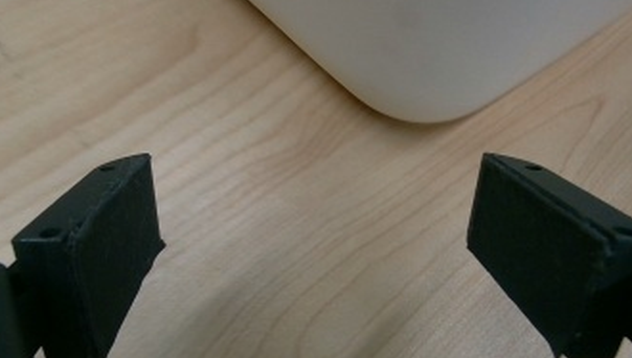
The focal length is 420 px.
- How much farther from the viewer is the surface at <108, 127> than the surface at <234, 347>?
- approximately 1.3 inches
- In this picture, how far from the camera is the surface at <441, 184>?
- approximately 5.8 inches
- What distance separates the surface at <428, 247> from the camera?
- approximately 5.3 inches
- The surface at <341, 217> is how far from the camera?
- approximately 5.4 inches
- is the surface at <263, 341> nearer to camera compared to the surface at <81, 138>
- yep
